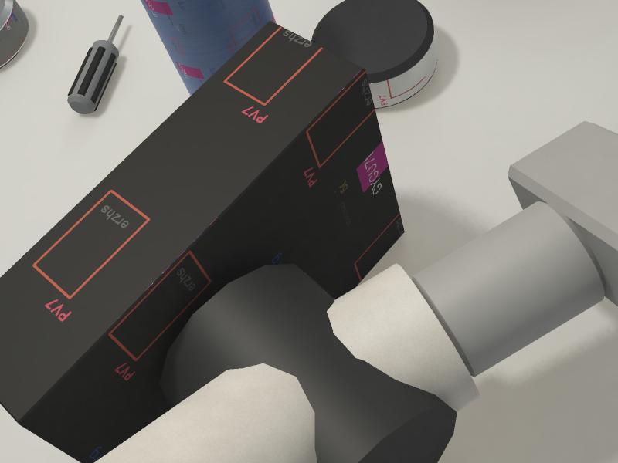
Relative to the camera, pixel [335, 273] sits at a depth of 18 inches.
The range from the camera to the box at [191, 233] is 14 inches.
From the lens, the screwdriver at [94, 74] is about 24 inches away.
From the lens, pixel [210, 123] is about 15 inches away.
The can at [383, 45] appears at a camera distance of 22 inches.
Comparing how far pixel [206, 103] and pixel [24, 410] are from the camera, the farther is pixel [206, 103].
